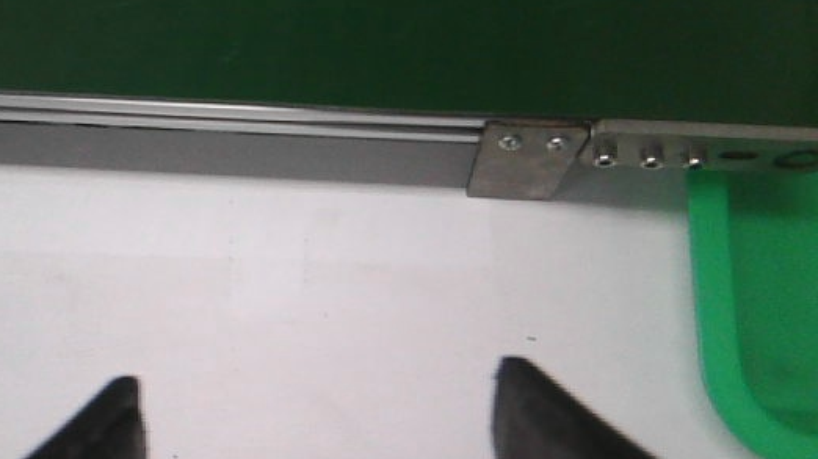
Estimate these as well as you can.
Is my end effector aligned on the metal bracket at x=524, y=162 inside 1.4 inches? Nope.
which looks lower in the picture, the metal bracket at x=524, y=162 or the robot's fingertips The robot's fingertips.
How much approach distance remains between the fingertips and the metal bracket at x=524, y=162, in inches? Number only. 6.8
